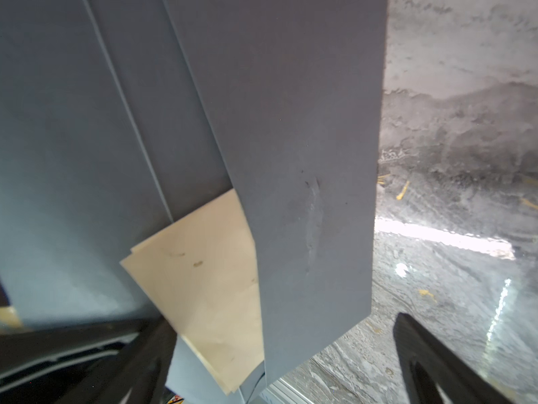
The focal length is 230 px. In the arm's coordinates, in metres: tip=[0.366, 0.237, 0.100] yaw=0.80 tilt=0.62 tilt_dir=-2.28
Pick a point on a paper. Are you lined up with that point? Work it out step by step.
Paper: at (193, 267)
Spot straight below the gripper: (358, 223)
Error right in the image ~ -0.030 m
Error up in the image ~ 0.028 m, ignoring height (the point only appears below the landing spot because of the viewpoint)
Image right, in the arm's axes = (cos(yaw), sin(yaw)) = (cos(0.80), sin(0.80)) = (0.697, 0.717)
Image up, in the arm's axes = (-sin(yaw), cos(yaw)) = (-0.717, 0.697)
Move = error right * image right + error up * image up = -0.030 * (0.697, 0.717) + 0.028 * (-0.717, 0.697) = (-0.041, -0.002) m
Goal = tip + move = (0.366, 0.237) + (-0.041, -0.002) = (0.325, 0.235) m
Length of the move = sqrt((-0.041)**2 + (-0.002)**2) = 0.041 m
Lined up (within 0.02 m)? 0.041 >= 0.02, so no
